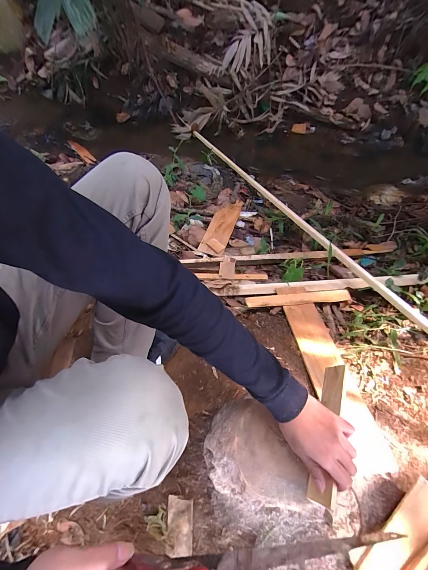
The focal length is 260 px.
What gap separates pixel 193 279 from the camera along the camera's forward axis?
1.119 ft

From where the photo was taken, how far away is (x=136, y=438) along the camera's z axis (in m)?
0.220

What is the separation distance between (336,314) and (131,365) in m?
0.771

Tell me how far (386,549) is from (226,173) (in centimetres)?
134.4

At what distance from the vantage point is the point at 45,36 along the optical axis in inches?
48.39

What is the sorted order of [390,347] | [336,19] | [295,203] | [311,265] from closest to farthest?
[390,347] → [311,265] → [295,203] → [336,19]

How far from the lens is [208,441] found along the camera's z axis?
0.491 m

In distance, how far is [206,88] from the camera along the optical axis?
5.417 ft

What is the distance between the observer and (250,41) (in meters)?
1.582

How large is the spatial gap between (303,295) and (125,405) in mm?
739

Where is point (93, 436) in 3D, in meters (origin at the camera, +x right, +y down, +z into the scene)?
(-0.098, 0.123, 0.213)

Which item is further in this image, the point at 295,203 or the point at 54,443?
the point at 295,203

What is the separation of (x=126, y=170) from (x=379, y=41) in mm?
2044

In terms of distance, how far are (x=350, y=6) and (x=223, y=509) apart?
89.36 inches

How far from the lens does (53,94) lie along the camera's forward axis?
189.6cm

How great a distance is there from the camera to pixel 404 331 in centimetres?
74.9

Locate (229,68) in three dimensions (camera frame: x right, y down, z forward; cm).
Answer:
(9.4, -134.6, 162.9)

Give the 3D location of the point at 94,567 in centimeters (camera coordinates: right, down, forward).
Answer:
(-10.9, 25.7, 23.8)

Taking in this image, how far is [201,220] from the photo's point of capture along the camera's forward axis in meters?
1.152

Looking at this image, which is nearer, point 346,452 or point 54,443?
point 54,443

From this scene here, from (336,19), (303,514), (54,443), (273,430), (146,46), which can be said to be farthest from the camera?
(146,46)

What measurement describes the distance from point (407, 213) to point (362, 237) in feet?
0.856

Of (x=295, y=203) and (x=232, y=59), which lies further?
(x=232, y=59)
